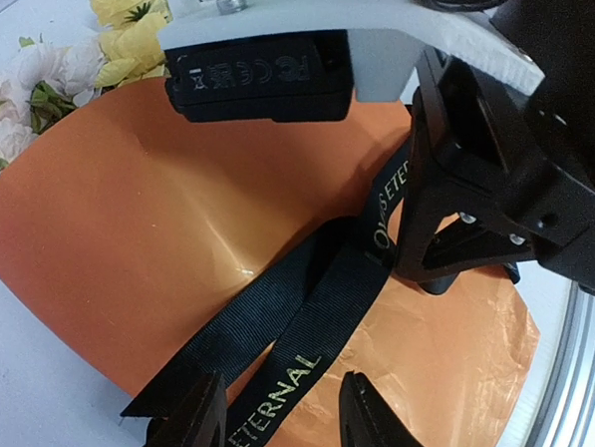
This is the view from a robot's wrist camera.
Prompt: What's the camera's distance to the spot at (392, 36)?
Response: Approximately 6 cm.

Prompt: how much further is the spot at (275, 363) than the spot at (565, 110) from the cam
Response: Approximately 8 cm.

Prompt: how far apart the spot at (158, 94) and the spot at (459, 421)
Response: Approximately 23 cm.

